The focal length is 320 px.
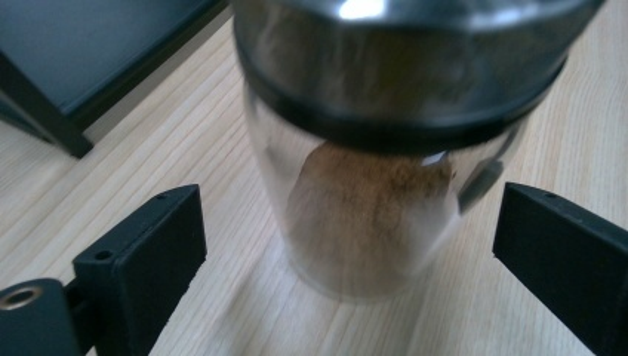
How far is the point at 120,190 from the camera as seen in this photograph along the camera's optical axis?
0.344 feet

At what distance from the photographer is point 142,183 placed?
106mm

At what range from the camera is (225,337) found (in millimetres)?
77

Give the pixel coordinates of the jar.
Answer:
(371, 223)

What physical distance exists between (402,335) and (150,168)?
93 mm

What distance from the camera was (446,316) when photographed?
0.077 meters

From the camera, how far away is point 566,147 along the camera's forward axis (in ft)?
0.347

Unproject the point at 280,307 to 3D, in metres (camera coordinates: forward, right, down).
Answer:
(0.080, -0.008, 0.032)

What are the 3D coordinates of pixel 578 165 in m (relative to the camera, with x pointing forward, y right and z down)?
(0.102, 0.084, -0.004)

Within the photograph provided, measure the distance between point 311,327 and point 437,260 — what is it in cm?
3.7

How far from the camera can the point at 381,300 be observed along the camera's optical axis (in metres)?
0.079

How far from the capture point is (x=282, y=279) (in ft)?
0.275

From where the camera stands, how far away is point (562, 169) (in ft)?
0.331

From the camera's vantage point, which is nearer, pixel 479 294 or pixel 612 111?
pixel 479 294

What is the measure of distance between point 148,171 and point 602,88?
168 mm

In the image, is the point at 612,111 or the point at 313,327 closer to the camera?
the point at 313,327

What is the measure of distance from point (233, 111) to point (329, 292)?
77mm

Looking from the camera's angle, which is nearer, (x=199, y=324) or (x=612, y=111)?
(x=199, y=324)
